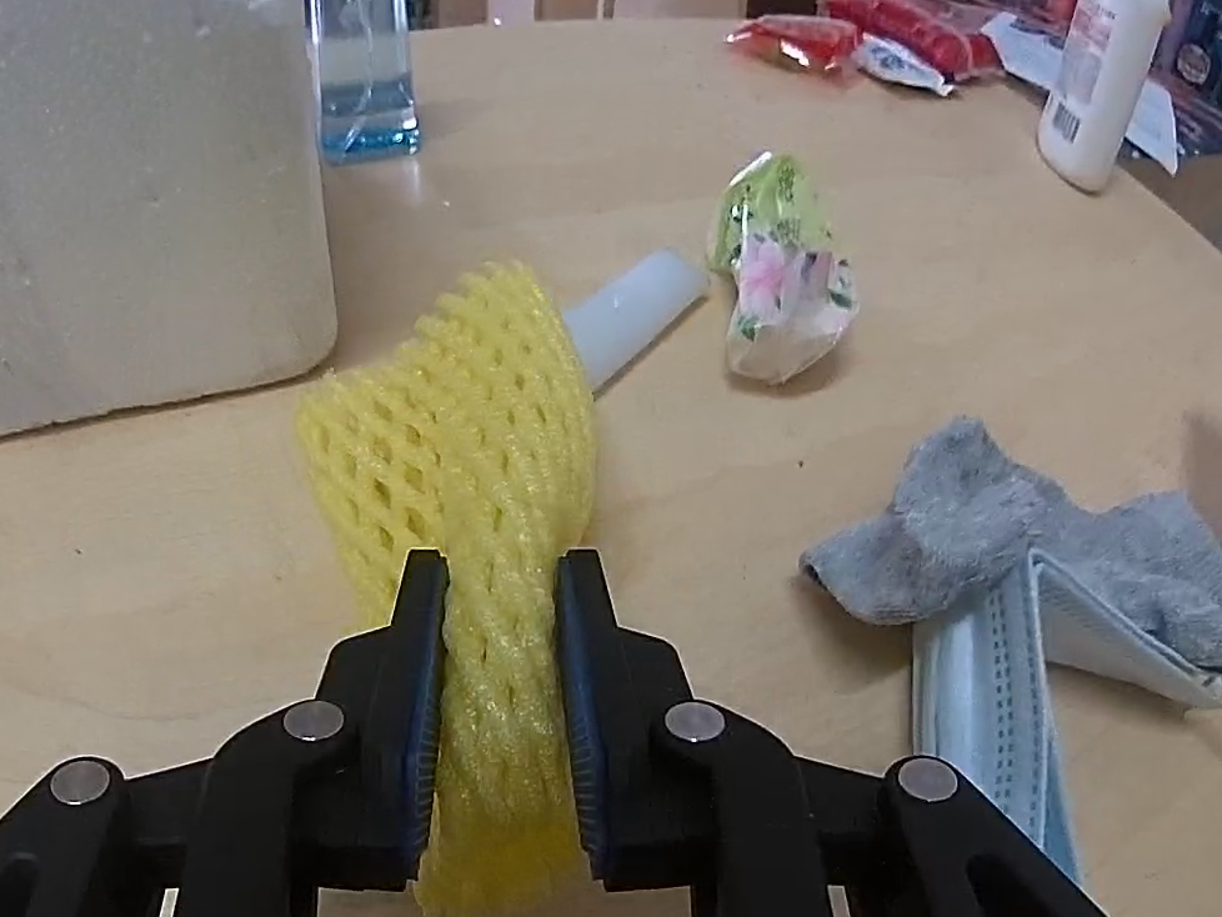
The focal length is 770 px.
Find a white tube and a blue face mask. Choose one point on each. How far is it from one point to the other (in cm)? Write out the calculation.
White tube: pixel (639, 311), depth ≈ 22.1 cm
Blue face mask: pixel (995, 705), depth ≈ 10.8 cm
Offset in the image plane ≈ 9.2 cm
Depth offset = 22.1 - 10.8 = 11.3 cm
Straight-line distance = sqrt(offset in the image plane^2 + depth offset^2) = sqrt(9.2^2 + 11.3^2) = 14.6 cm
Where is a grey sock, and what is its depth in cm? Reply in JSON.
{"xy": [995, 517], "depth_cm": 11.1}
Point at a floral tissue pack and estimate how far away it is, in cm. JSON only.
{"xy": [789, 280], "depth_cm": 20.0}
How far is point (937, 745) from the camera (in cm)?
11.8
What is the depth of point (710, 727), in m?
0.08
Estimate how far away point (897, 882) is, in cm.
5.5
